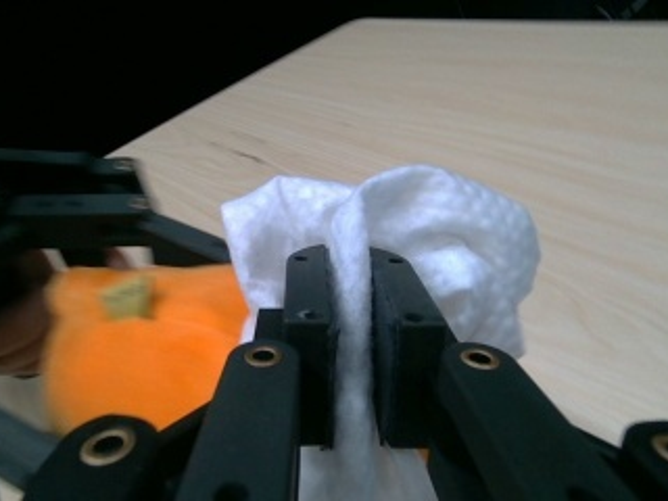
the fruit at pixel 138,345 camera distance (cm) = 10.8
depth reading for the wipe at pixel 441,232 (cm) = 10.7
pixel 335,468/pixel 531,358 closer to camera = pixel 335,468
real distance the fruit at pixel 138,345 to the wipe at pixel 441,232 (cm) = 7.7
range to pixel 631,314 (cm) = 21.2
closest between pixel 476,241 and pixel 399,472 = pixel 399,472
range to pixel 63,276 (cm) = 14.6
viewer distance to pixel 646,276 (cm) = 22.6
